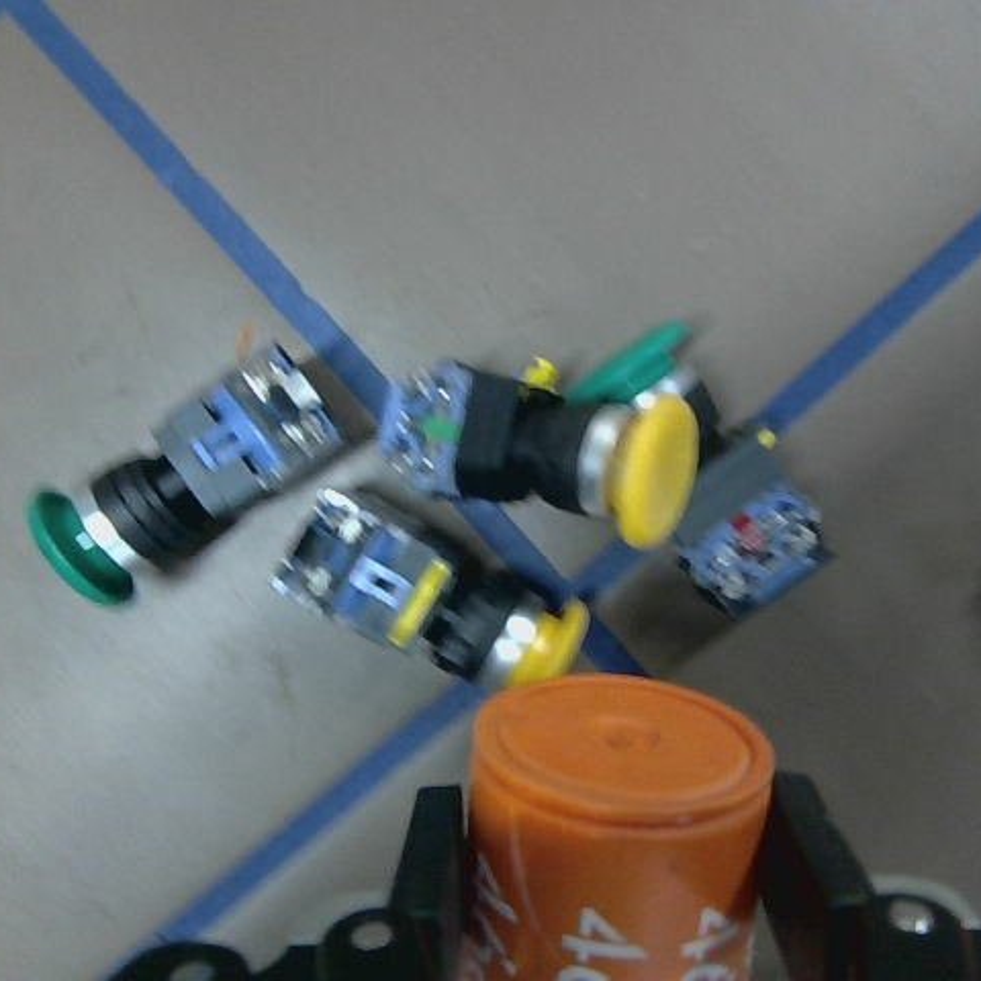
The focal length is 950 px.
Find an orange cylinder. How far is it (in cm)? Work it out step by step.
Position in the image: (618, 787)
Endpoints: (471, 824), (759, 838)
Size in the image = √((759 − 471)² + (838 − 824)²) = 288 px
Real size ≈ 4.1 cm
Distance = focal length × real size / size in the image = 950 × 4.1 / 288 = 13.5 cm
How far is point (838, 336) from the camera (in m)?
0.275
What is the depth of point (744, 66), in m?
0.272
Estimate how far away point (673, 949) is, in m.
0.128
